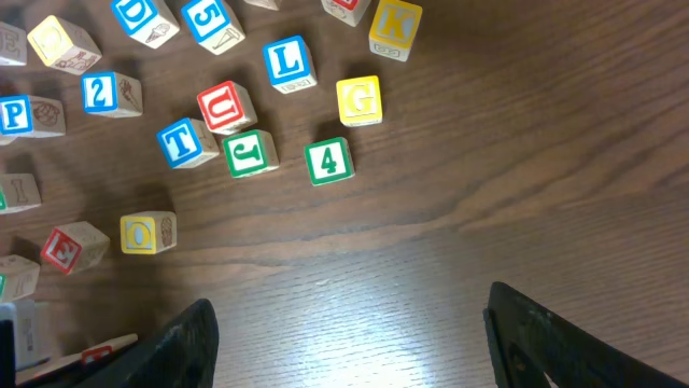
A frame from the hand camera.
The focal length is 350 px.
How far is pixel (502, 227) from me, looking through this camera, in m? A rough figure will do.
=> 0.27 m
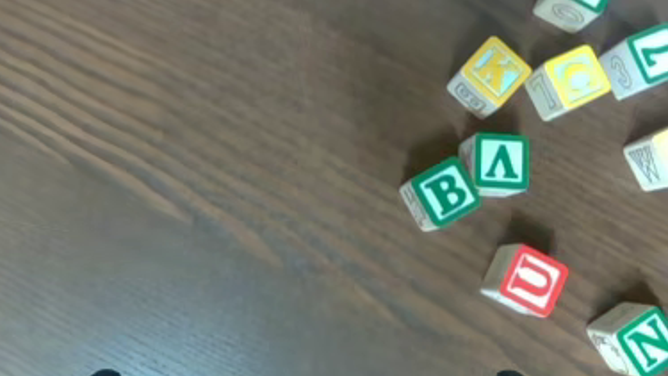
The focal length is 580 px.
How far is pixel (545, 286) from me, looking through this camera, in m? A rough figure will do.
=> 0.31 m
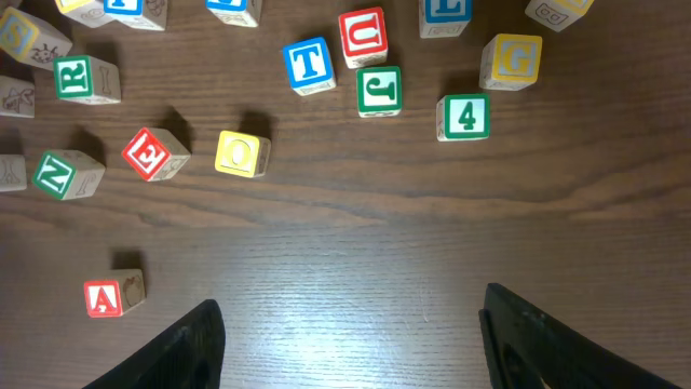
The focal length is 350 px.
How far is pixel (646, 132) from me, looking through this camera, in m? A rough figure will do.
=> 0.26 m
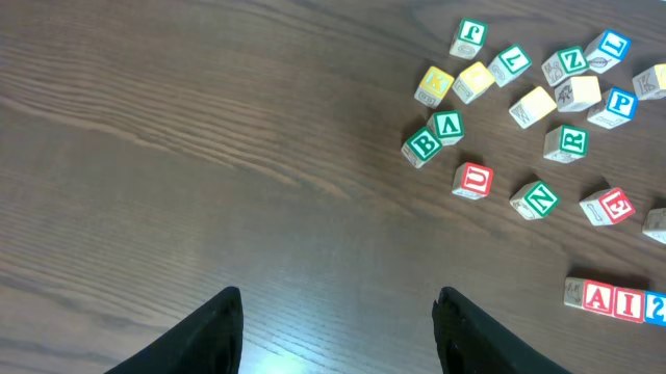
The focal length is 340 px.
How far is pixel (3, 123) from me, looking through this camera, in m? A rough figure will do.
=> 0.40 m
